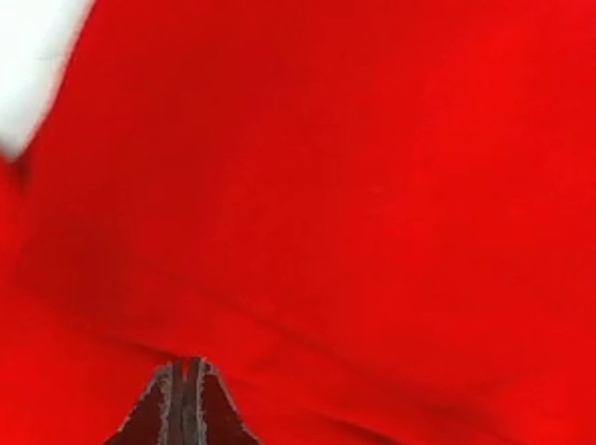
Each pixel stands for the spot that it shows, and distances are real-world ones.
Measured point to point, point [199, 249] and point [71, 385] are 4.4 cm apart.
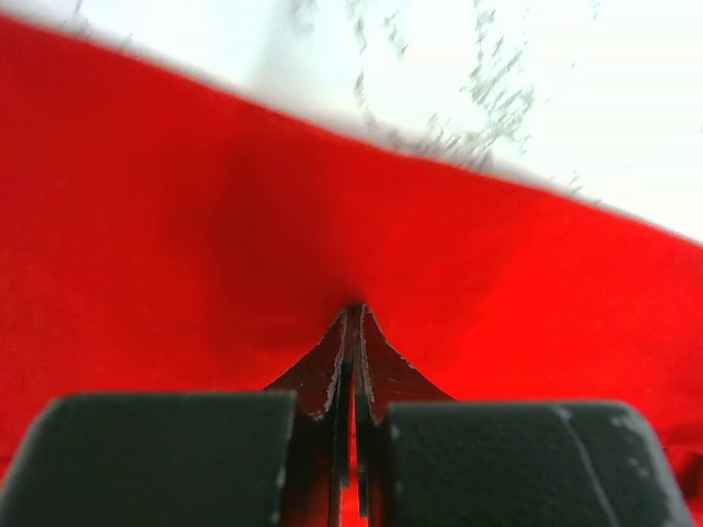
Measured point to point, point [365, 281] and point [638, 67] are 12.3 cm apart.
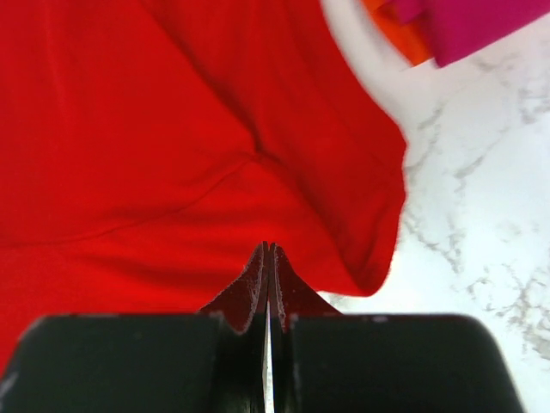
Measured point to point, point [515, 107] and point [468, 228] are 6.6 cm apart.
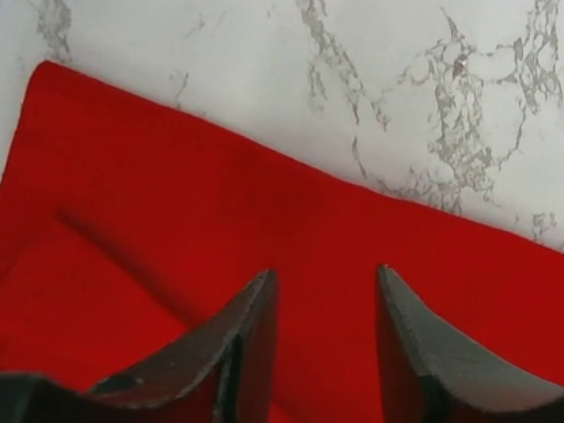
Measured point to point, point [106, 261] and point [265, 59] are 9.6 cm apart.
